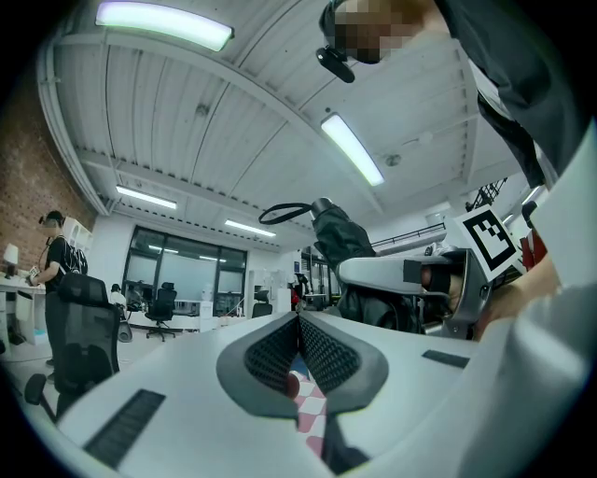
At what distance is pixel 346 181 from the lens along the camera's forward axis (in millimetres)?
2241

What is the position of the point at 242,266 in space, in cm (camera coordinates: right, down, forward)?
(-190.8, 88.2, 464.6)

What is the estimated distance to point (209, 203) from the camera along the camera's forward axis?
2713 mm

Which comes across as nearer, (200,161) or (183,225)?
(200,161)

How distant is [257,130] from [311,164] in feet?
2.901

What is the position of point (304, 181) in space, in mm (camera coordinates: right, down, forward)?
(107, -1004, 2262)

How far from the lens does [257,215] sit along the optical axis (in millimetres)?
2930

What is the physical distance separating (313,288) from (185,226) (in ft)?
18.749

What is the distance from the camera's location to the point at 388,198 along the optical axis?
2.595 metres

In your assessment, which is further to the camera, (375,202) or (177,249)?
(177,249)

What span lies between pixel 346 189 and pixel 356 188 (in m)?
0.194

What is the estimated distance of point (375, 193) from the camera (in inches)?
97.73

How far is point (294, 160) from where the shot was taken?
1849mm

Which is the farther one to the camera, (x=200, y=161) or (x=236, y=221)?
(x=236, y=221)

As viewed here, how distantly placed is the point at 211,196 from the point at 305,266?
4.970m

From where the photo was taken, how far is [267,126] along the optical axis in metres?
1.360

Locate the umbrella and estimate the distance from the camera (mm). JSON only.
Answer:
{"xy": [340, 238], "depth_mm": 175}

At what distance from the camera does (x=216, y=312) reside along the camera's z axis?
362.6cm
